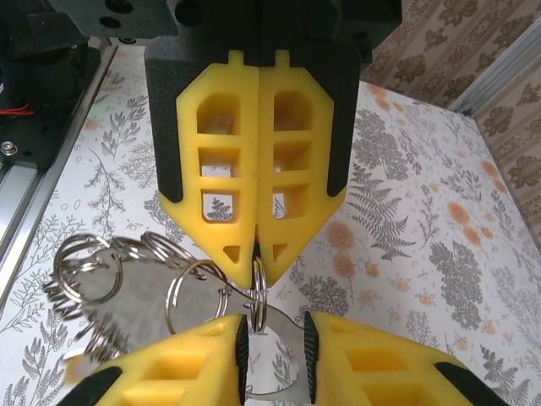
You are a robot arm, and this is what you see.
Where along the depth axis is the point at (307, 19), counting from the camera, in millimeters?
~78 mm

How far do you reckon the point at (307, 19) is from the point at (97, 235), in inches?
~11.9 in

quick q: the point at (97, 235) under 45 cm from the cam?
Yes

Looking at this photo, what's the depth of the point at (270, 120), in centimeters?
~8.3 cm

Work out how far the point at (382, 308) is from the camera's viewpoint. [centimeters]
~38.1 cm

